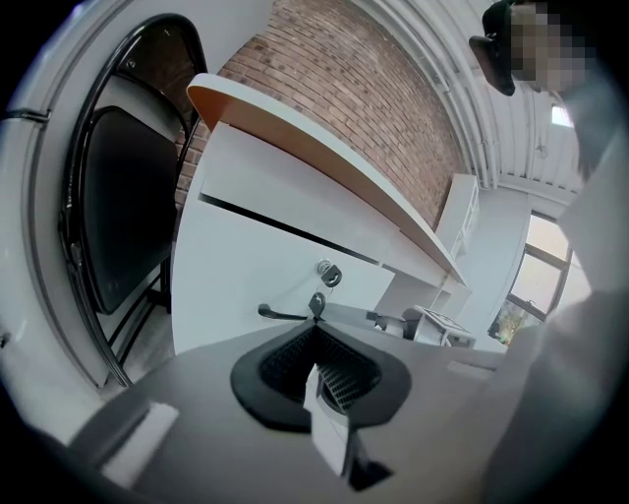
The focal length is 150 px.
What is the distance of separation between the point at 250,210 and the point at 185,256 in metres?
0.10

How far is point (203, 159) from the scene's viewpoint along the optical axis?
0.386 ft

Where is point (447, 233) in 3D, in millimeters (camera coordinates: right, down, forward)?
(1405, -179, 1256)

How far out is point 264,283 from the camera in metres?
0.19

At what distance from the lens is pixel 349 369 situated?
6.9 cm

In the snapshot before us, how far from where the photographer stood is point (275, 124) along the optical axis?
0.321 feet

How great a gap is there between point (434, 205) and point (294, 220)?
1.81 m

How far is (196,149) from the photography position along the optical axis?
0.45 meters

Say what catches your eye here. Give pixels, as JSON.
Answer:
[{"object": "black handle", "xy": [281, 315]}, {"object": "black folding chair", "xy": [118, 216]}, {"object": "keyed lock", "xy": [329, 275]}]

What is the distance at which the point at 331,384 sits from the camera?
0.08m

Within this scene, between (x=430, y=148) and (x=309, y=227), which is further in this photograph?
(x=430, y=148)

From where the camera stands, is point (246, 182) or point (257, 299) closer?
point (246, 182)

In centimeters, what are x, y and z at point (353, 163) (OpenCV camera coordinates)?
(3.5, -7.8, 12.1)

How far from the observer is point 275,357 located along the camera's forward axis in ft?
0.21

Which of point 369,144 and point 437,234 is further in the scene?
point 437,234

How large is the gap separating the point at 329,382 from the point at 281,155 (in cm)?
21.4

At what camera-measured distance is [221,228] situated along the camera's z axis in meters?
0.15

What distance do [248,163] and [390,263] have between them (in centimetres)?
31.8
